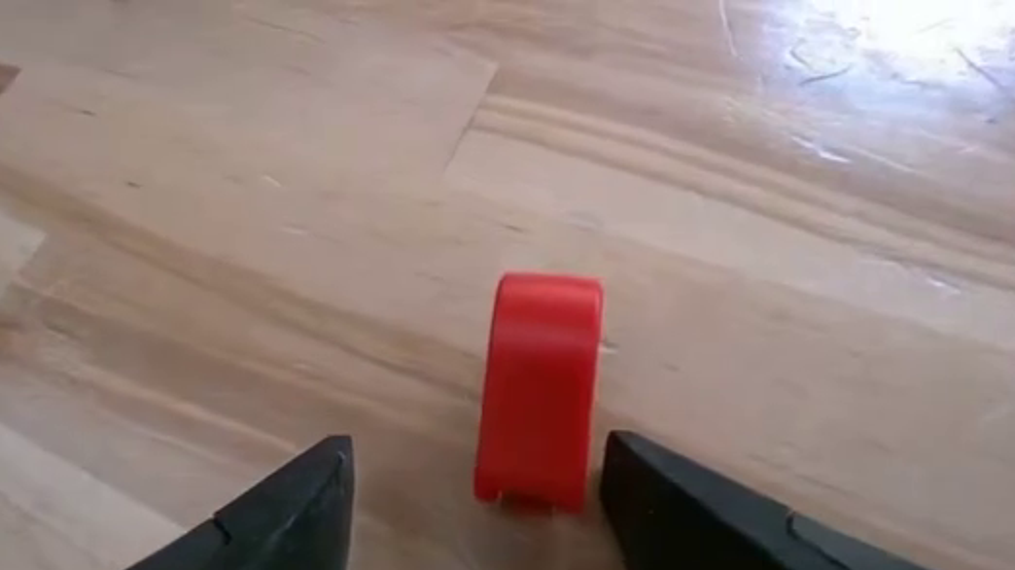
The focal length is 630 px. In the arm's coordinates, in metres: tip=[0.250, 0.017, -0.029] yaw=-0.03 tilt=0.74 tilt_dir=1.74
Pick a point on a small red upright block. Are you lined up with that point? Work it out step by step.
Small red upright block: pixel (541, 391)
Where the gripper would land if lowered vertically: (492, 458)
Error right in the image ≈ 0.009 m
Error up in the image ≈ 0.005 m
Image right, in the arm's axes = (cos(yaw), sin(yaw)) = (cos(-0.03), sin(-0.03)) = (1.000, -0.030)
Image up, in the arm's axes = (-sin(yaw), cos(yaw)) = (0.030, 1.000)
Move = error right × image right + error up × image up = 0.009 × (1.000, -0.030) + 0.005 × (0.030, 1.000) = (0.009, 0.005) m
New position = tip + move = (0.250, 0.017) + (0.009, 0.005) = (0.259, 0.022) m
Length of the move = √(0.009² + 0.005²) = 0.010 m
Lined up (within 0.02 m)? 0.010 < 0.02, so yes
